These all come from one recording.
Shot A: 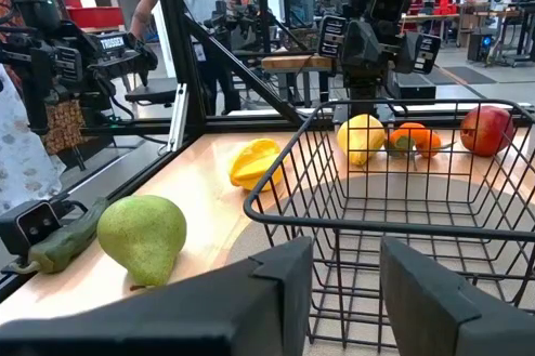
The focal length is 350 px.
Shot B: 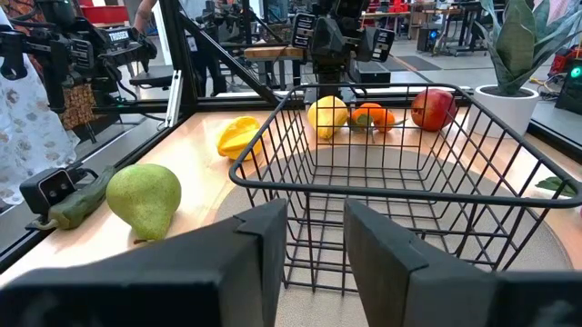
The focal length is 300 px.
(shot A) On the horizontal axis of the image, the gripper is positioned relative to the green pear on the right.
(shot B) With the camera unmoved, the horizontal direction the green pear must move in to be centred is right.
